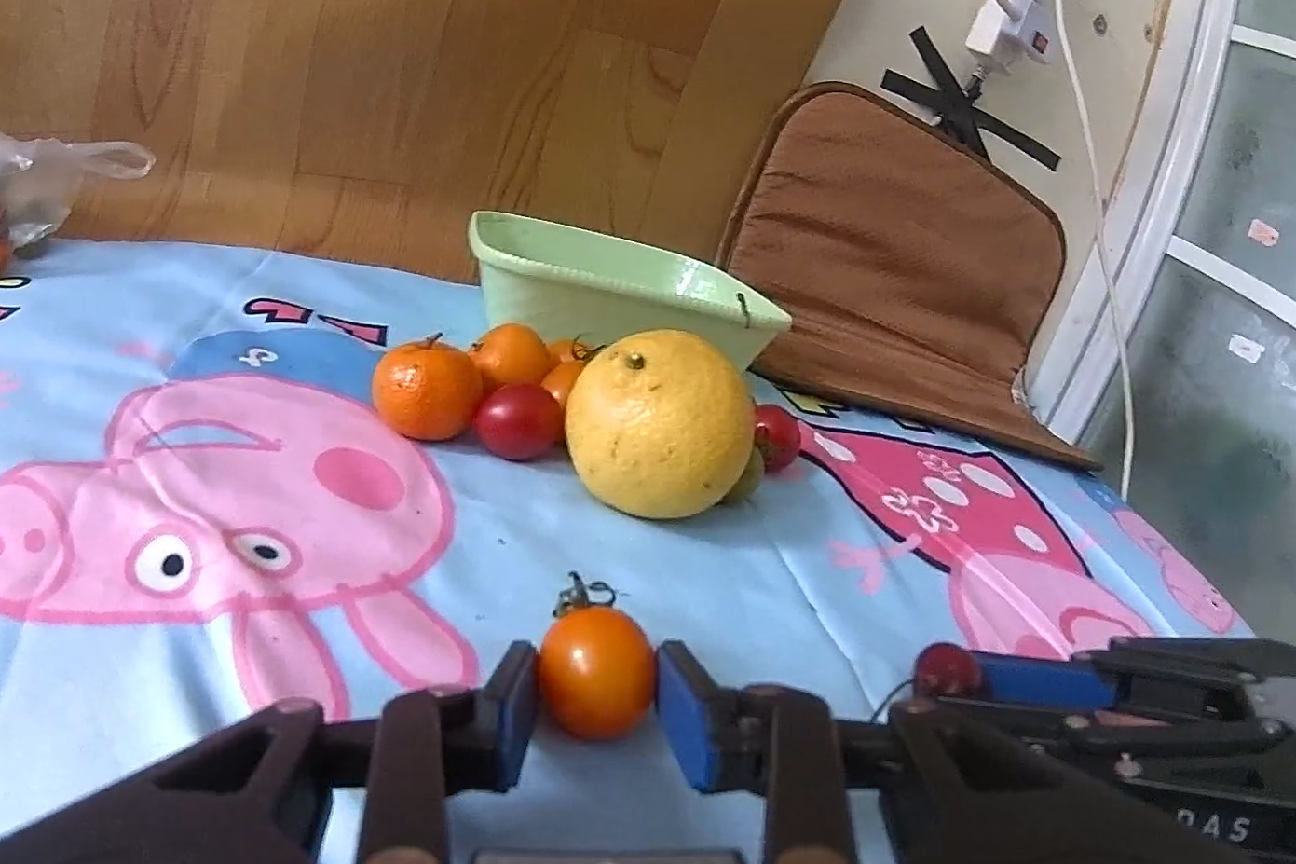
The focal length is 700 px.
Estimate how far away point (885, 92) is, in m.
0.465
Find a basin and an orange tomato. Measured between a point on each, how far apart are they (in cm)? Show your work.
Basin: pixel (618, 295), depth ≈ 31.0 cm
Orange tomato: pixel (596, 675), depth ≈ 14.3 cm
Gap in the image plane ≈ 13.0 cm
Depth gap = 31.0 - 14.3 = 16.7 cm
Straight-line distance = sqrt(gap in the image plane^2 + depth gap^2) = sqrt(13.0^2 + 16.7^2) = 21.2 cm
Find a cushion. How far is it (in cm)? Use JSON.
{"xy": [897, 267], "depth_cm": 53.5}
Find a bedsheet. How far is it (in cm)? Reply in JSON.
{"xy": [77, 696], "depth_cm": 11.6}
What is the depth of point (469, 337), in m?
0.348
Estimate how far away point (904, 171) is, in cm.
48.6
